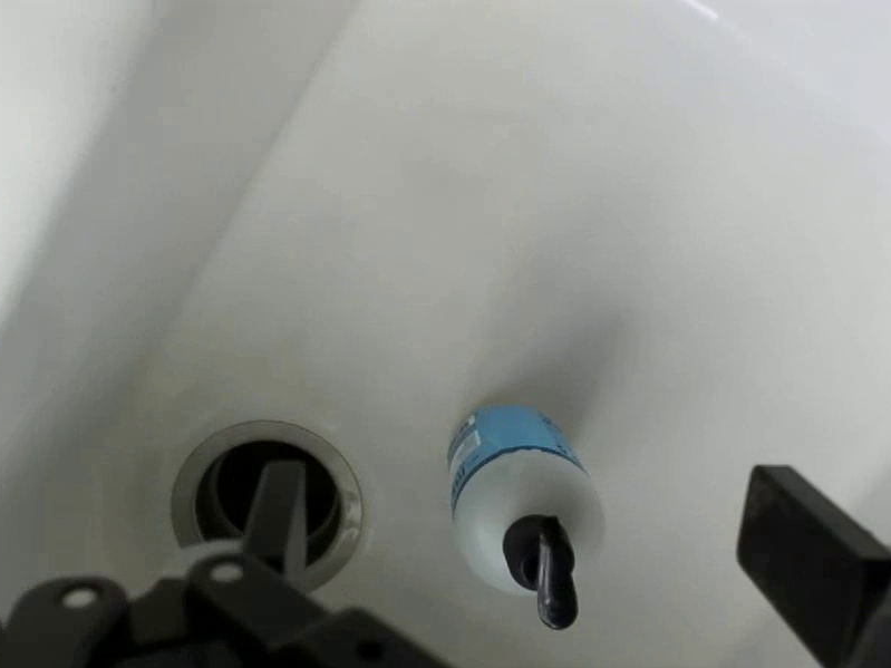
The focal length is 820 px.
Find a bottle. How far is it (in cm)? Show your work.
Location: (524, 503)
Edge pixels: (454, 521), (602, 513)
Size in pixels = sqrt((602 - 454)^2 + (521 - 513)^2) = 148 px
Real size: about 6.5 cm
Depth = focal length * real size / size in pixels = 820 * 6.5 / 148 = 36.0 cm
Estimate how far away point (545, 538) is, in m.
0.311
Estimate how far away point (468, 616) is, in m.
0.501
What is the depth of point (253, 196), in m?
0.439
